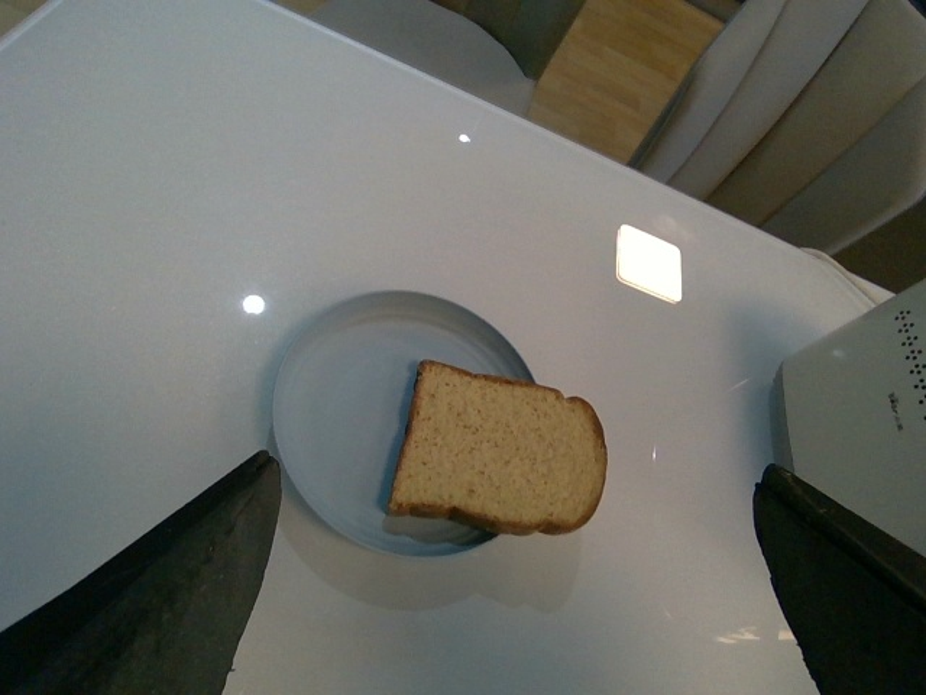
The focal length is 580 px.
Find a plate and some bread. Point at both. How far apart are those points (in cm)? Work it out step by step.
Plate: at (345, 380), depth ≈ 40.9 cm
Bread: at (502, 455), depth ≈ 38.7 cm
Offset across the image ≈ 12.1 cm
Depth offset = 40.9 - 38.7 = 2.2 cm
Straight-line distance = √(offset across the image² + depth offset²) = √(12.1² + 2.2²) = 12.3 cm
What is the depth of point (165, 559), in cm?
7.1
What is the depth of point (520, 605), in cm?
38.6
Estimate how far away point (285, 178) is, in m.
0.499
